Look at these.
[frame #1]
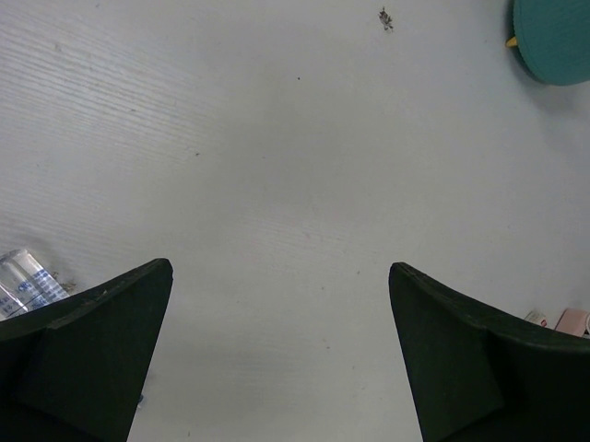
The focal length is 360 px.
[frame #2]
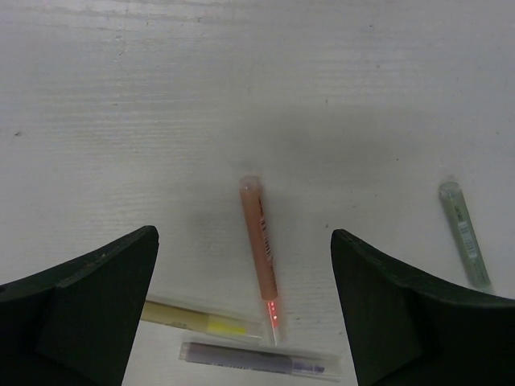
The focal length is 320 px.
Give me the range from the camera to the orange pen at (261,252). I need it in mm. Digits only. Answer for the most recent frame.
192
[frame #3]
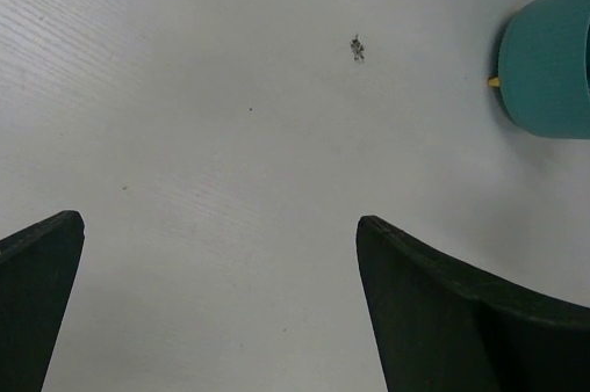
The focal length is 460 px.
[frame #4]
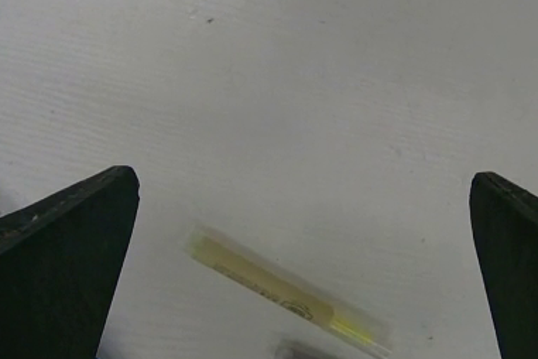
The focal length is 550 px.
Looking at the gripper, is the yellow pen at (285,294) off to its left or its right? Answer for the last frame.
left
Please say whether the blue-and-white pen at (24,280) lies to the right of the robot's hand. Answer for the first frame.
No
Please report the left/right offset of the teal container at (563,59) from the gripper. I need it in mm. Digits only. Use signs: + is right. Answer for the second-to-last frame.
289
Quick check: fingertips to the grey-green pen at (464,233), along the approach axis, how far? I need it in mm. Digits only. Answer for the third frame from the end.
25
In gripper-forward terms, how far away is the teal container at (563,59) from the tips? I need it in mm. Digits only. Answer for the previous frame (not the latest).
240
